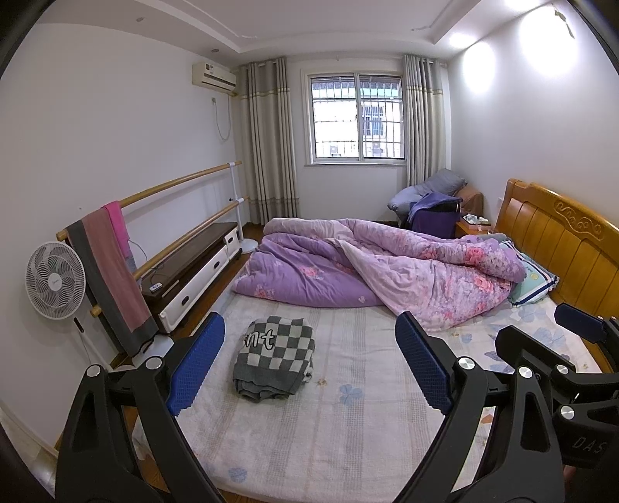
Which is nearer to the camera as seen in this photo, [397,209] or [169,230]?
[169,230]

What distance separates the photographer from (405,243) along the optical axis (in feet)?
4.499

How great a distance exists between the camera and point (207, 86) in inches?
88.05

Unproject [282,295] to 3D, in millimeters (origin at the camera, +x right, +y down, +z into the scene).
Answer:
(-139, 233, 1178)

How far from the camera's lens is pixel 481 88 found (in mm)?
1625

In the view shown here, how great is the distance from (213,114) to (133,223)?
186.4cm

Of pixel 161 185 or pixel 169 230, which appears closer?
pixel 161 185

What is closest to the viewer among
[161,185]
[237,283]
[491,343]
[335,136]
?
[491,343]

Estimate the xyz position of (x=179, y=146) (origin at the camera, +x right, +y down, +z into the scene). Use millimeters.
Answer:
(-1362, -1060, 2028)

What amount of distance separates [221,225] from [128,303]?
163.6 cm

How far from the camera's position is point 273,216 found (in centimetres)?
355.9

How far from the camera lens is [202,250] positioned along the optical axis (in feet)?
6.765

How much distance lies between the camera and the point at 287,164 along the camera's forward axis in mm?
3248

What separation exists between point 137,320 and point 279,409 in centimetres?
116.4

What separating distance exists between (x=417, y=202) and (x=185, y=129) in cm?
265.3

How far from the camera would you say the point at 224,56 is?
7.251 ft

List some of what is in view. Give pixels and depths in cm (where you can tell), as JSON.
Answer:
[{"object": "folded grey-and-white checkered garment", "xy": [274, 357], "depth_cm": 78.0}, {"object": "fan", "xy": [53, 280]}, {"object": "wooden headboard", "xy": [560, 236]}, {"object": "low cabinet", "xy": [193, 266], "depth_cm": 193.4}, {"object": "bed", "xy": [348, 433], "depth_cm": 56.4}, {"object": "rumpled purple quilt", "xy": [387, 271], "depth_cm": 113.5}]

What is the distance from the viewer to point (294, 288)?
1.194 m
